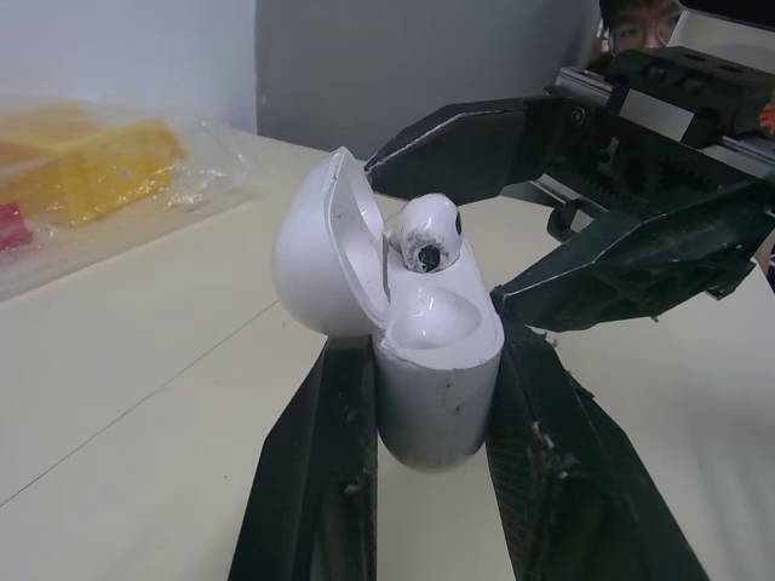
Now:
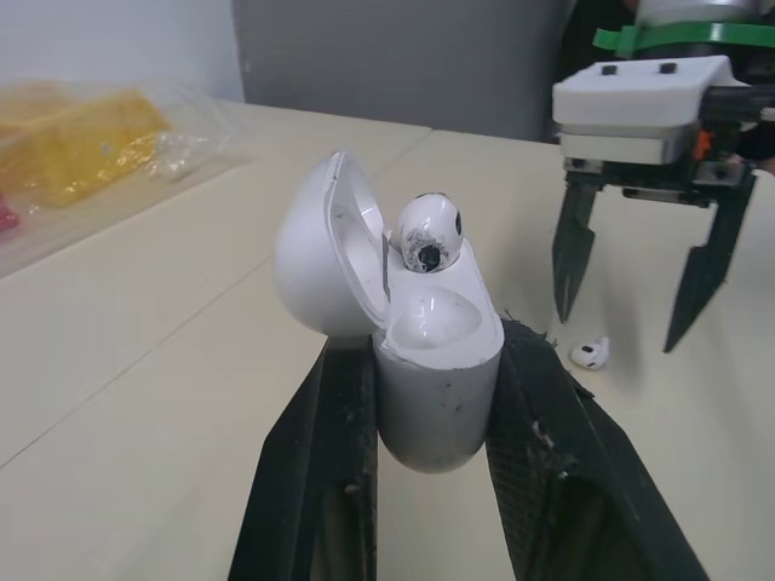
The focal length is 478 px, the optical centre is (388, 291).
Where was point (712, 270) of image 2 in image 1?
moved
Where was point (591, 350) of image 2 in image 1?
hidden
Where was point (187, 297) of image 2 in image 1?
[199, 330]
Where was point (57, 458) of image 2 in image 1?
[65, 490]
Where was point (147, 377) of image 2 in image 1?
[157, 410]
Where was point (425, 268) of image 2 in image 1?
moved
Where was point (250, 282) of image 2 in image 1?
[261, 319]
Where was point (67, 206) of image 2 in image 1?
[83, 228]
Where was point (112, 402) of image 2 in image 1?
[121, 435]
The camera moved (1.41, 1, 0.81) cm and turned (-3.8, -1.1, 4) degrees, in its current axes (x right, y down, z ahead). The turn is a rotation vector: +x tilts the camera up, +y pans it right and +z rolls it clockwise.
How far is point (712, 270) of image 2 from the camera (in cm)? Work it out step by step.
In image 1: it moved, so can't triangulate
Depth by eye: about 18.7 cm
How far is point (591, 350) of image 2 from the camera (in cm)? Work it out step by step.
In image 1: hidden, so can't triangulate
Depth by eye: about 26.2 cm
